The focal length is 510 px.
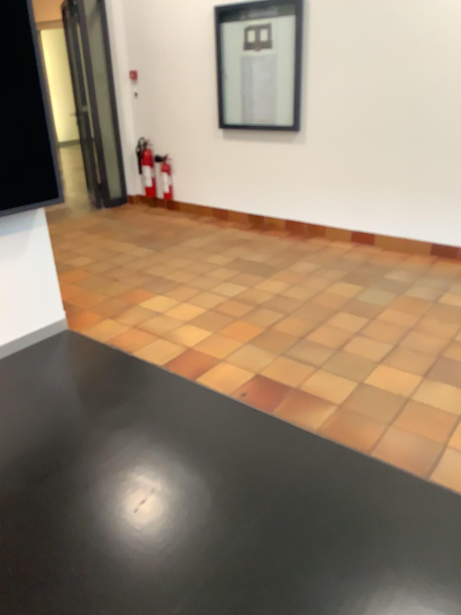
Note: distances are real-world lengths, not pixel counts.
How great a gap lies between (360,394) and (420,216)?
245 cm

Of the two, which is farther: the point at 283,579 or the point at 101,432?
the point at 101,432

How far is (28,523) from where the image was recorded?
1.86m

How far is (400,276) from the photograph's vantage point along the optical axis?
4.02 metres

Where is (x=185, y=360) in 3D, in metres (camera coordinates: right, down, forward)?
(-0.26, 0.34, 2.91)

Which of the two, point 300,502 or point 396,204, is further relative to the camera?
point 396,204

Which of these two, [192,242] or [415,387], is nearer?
[415,387]

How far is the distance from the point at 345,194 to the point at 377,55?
1.20m

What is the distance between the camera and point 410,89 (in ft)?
13.5

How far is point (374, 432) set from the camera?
2.29 m

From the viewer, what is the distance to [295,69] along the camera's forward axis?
4719 mm

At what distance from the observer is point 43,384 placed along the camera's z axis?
2.70 meters

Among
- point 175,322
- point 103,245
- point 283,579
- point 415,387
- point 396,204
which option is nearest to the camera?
point 283,579

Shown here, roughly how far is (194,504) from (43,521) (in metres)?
0.56

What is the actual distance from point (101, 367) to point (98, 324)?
21.9 inches

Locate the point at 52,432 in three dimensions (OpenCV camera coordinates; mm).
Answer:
(-814, 607, 2336)

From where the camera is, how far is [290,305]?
140 inches

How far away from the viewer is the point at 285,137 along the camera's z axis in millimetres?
4977

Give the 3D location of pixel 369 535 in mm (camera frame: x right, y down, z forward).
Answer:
(491, 821, 1772)

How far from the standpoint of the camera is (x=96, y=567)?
66.4 inches

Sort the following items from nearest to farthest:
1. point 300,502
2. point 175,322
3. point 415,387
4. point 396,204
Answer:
1. point 300,502
2. point 415,387
3. point 175,322
4. point 396,204

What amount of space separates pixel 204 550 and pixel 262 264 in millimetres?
2869

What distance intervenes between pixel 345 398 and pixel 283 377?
361 millimetres
